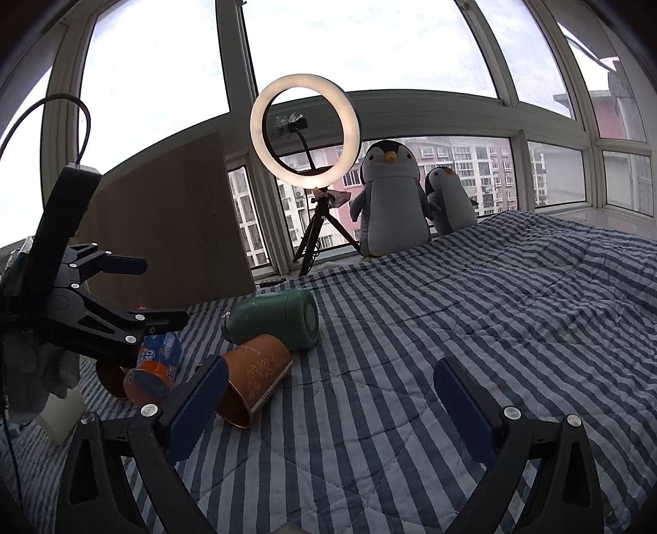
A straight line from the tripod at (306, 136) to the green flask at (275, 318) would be 45.1cm long.
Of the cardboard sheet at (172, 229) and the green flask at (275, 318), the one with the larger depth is the cardboard sheet.
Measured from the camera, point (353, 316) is 35.8cm away.
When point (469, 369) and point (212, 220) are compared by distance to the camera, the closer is point (469, 369).
